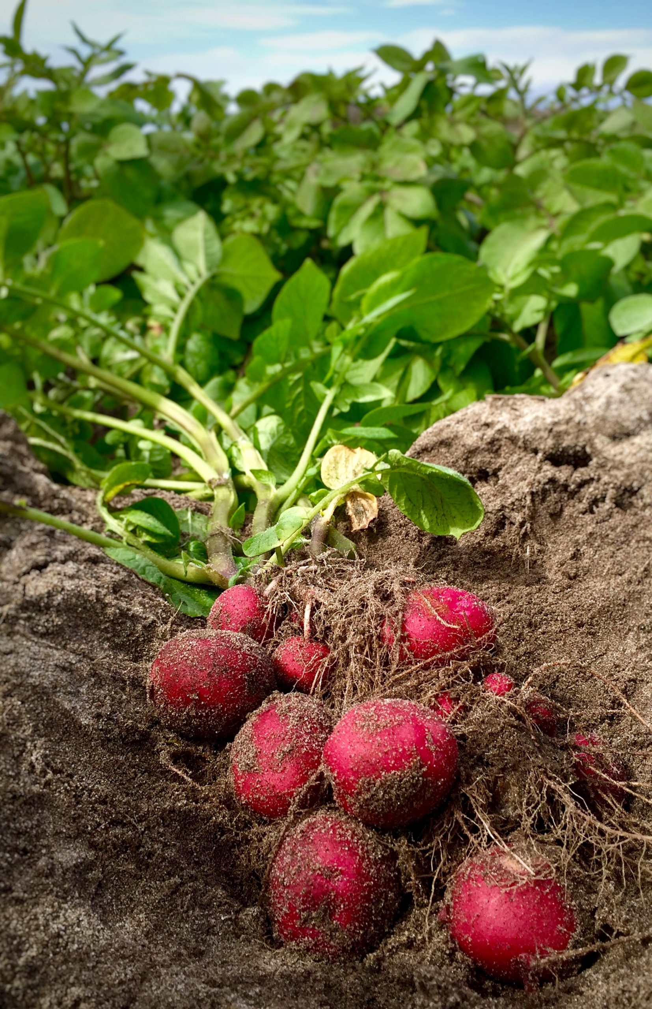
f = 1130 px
extra camera distance the green stem @ column 176, row 376 compared to the red potato @ column 332, row 887 ... 35 centimeters
less depth (the point at column 314, row 761 vs the point at column 189, row 581) ... the point at column 314, row 761
the green leaf @ column 432, row 299 depth estimate ... 77 centimeters
distance between the green leaf @ column 432, row 299 and the green stem @ column 176, row 376 ... 20 centimeters
viewer distance to the point at column 406, row 754 ... 48 centimeters
line length the point at column 161, row 546 to the red potato @ column 332, row 887 ... 26 centimeters
d(the point at column 314, row 761, the point at column 406, row 754) ... 5 centimeters
